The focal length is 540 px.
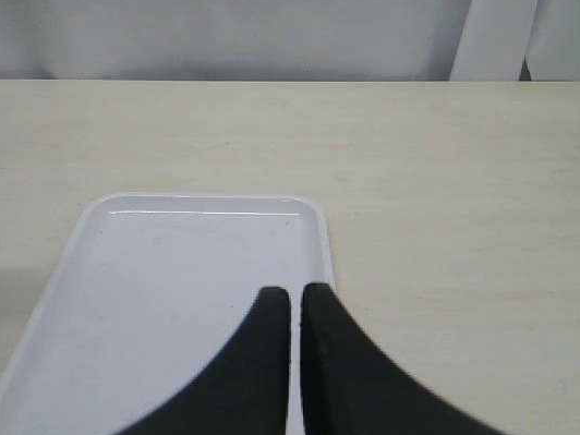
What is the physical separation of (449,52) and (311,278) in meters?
0.389

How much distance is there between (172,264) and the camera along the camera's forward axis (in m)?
0.385

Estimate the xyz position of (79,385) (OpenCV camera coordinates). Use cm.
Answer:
(-12.0, 9.5, 30.8)

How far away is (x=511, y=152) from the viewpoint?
1.731 ft

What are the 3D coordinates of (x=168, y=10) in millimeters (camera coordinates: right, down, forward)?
(-134, -228, 582)

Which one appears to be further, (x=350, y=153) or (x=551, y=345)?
(x=350, y=153)

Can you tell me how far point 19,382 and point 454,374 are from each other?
0.248 meters

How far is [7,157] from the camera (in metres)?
0.479

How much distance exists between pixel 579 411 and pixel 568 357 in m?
0.037

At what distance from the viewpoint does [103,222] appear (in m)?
0.419

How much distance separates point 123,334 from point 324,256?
14.2cm

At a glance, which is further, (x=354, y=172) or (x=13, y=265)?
(x=354, y=172)

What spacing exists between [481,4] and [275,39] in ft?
0.744

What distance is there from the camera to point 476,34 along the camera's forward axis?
1.991ft

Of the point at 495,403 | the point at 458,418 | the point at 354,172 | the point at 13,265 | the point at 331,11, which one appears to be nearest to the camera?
the point at 458,418

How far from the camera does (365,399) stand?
72 mm

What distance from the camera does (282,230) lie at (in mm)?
419

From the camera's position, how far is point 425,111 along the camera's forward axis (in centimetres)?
58.8

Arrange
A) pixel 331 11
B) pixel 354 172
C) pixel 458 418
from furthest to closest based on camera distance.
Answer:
pixel 331 11 → pixel 354 172 → pixel 458 418

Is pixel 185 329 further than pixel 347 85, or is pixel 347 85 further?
pixel 347 85

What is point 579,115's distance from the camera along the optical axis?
0.597 meters

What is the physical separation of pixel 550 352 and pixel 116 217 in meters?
0.320

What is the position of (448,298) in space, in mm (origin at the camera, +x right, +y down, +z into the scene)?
(107, 54, 370)
